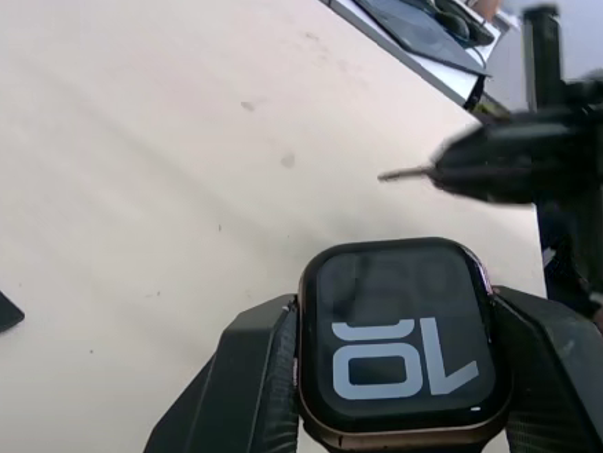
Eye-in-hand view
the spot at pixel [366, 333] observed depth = 9.0cm.
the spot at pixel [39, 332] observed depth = 19.0cm.
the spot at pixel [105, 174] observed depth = 26.2cm.
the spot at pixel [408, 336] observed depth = 8.8cm.
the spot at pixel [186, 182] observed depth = 28.5cm.
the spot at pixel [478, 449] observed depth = 8.0cm.
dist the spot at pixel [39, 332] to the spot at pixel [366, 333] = 14.2cm.
